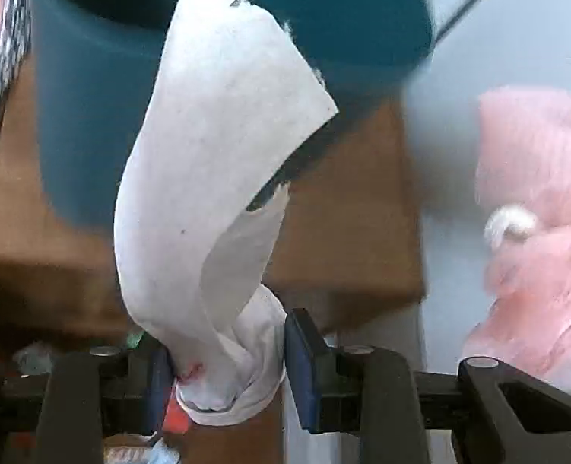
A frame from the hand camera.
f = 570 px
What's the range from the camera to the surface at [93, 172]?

0.361 meters

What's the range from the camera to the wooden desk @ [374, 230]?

0.593 meters

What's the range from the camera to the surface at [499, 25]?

0.620 meters

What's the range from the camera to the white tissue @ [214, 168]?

0.096 meters

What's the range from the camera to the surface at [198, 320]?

0.112 meters

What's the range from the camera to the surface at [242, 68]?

0.092 meters

